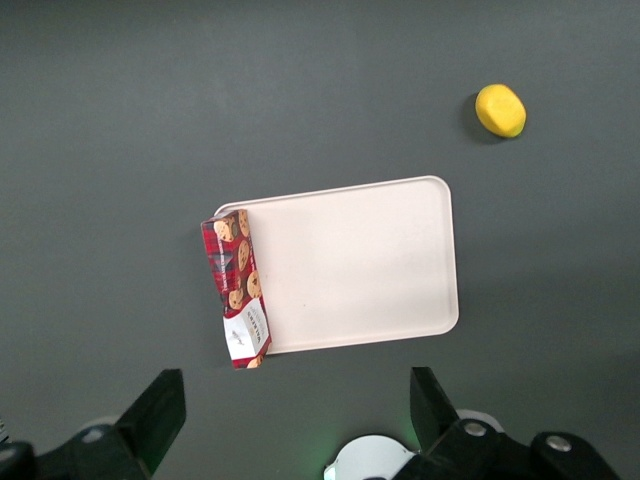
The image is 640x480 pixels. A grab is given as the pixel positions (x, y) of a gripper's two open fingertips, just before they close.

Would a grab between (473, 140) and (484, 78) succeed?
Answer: No

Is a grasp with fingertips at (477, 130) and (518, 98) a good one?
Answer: Yes

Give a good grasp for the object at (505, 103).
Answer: [[493, 142], [504, 79]]

